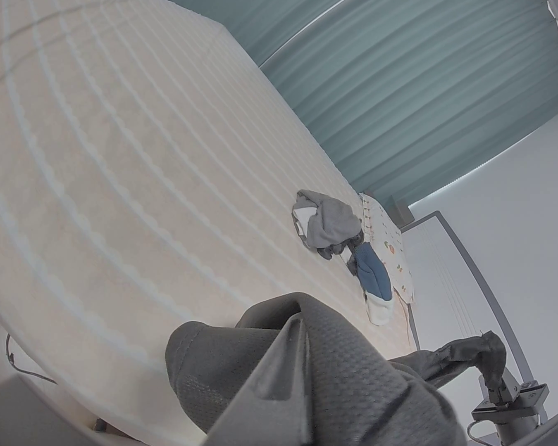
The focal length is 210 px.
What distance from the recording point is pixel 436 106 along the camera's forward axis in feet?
3.924

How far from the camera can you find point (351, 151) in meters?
1.588

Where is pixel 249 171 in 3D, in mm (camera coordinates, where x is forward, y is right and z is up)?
(551, -79, 133)

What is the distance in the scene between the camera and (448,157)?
1368mm

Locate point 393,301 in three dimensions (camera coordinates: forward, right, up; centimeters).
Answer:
(63.5, 37.5, -27.2)

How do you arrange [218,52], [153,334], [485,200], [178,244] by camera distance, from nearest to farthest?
[153,334] < [178,244] < [218,52] < [485,200]

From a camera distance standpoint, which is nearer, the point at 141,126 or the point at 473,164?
the point at 141,126

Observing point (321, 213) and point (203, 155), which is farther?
point (321, 213)

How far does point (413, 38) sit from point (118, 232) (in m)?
1.875

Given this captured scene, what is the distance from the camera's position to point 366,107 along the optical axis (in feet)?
4.497

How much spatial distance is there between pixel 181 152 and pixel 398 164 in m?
1.665

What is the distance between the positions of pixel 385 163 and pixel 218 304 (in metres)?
1.685

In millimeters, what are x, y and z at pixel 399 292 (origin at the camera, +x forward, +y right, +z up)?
(986, 615, -378)

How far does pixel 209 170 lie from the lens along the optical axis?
439 millimetres

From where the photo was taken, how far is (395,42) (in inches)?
41.20

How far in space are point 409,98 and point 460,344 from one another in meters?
1.680

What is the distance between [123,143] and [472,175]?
212.1 cm

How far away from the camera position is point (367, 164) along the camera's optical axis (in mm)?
1613

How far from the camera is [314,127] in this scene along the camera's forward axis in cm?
156.5

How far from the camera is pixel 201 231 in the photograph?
36.0 cm

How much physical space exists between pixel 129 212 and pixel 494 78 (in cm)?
221.3

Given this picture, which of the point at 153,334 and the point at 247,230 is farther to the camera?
the point at 247,230

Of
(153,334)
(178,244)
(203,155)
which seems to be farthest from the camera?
(203,155)
